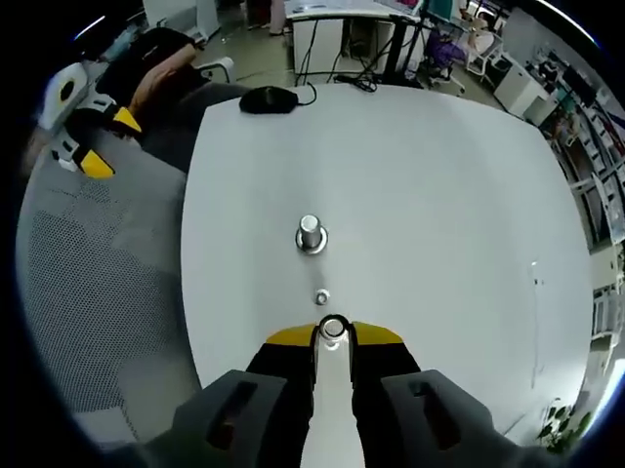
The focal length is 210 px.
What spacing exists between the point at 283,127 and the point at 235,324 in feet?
0.996

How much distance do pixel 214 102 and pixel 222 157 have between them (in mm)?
513

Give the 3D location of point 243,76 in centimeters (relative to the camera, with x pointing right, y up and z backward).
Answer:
(-80.8, 154.1, -149.5)

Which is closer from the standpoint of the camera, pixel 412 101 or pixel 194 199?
pixel 194 199

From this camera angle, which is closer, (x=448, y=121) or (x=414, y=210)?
(x=414, y=210)

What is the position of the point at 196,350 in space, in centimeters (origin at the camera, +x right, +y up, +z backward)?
(-16.9, -15.7, -19.8)

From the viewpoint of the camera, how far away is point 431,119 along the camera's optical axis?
0.333 m

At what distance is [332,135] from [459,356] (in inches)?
15.31

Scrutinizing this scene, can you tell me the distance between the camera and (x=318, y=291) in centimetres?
23.0

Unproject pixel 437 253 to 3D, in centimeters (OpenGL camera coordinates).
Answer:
(15.2, -3.0, -24.9)

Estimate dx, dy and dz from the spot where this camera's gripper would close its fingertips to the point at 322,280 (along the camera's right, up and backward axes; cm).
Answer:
(-1.4, -0.2, -10.7)

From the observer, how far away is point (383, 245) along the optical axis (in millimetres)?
250

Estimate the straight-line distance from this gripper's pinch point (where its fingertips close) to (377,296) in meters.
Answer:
0.117

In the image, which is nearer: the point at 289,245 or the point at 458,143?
the point at 289,245

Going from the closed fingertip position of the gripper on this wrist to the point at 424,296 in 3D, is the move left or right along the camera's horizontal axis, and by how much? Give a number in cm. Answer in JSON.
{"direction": "right", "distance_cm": 11.5}

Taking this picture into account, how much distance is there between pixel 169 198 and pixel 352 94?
392mm

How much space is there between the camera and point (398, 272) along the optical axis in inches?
9.43

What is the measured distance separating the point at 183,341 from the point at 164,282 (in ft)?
0.304

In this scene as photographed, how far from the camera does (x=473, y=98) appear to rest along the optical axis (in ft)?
5.698

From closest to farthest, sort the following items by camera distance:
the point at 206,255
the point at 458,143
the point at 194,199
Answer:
the point at 206,255 → the point at 194,199 → the point at 458,143

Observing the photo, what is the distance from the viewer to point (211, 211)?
0.257m

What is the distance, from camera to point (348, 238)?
251 millimetres

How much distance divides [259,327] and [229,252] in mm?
100

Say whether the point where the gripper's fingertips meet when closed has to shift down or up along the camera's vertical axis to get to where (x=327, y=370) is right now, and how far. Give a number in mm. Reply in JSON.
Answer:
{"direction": "down", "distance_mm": 108}

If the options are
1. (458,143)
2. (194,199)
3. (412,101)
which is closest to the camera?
(194,199)

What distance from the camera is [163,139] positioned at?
20.97 inches

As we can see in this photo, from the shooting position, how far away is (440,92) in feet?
5.170
